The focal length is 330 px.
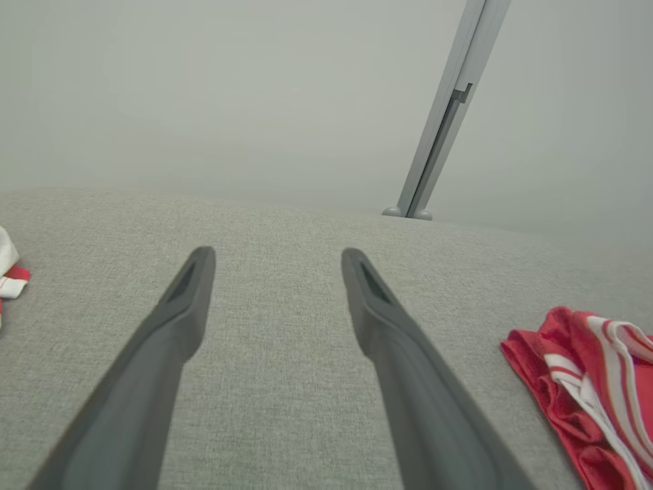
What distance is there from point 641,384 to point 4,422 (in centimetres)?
35.0

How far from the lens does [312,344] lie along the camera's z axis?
22.8 centimetres

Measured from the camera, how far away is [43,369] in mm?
175

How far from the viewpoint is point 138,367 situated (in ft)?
0.203

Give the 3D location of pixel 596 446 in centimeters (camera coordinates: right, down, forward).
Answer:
(14.5, 10.8, 18.8)

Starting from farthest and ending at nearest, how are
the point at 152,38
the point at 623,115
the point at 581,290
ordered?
the point at 623,115 > the point at 152,38 > the point at 581,290

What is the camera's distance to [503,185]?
2.407 feet

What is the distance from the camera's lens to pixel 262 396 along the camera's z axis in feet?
0.627

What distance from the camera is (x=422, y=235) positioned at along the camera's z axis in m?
0.397

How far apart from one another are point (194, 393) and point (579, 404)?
22.0 cm

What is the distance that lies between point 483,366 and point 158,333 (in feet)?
0.767

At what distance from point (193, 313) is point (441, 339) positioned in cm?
21.8

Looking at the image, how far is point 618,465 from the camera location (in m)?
0.174

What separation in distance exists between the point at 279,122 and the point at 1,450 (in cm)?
58.6

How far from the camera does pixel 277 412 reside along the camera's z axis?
186 mm

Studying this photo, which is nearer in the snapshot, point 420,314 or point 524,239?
point 420,314

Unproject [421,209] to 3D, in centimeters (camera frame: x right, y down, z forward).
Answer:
(20.7, -7.9, 75.5)

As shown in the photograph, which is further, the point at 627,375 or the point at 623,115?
the point at 623,115

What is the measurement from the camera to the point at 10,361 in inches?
6.87

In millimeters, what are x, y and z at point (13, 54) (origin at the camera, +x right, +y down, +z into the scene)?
(-552, -339, 499)

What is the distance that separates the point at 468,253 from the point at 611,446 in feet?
0.705

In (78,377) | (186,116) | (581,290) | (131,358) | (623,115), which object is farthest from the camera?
(623,115)
